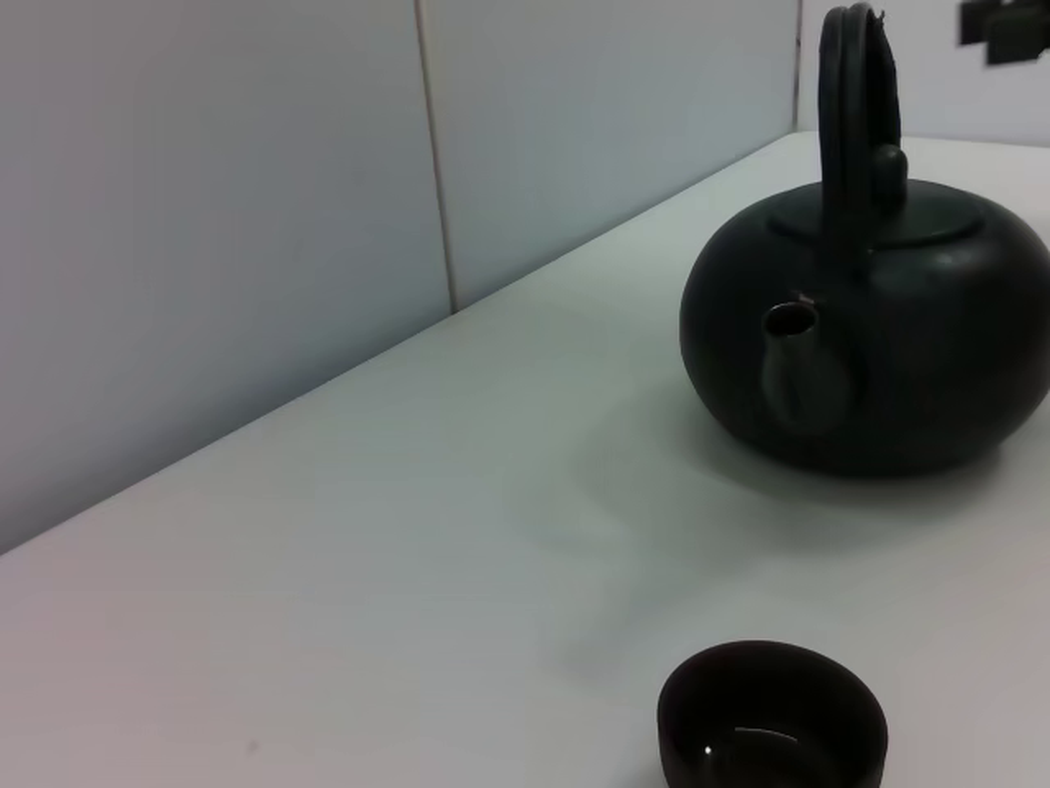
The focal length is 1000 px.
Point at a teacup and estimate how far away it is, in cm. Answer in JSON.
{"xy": [771, 716], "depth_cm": 25.8}
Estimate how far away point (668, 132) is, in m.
0.650
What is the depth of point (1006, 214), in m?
0.339
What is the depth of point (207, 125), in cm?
40.5
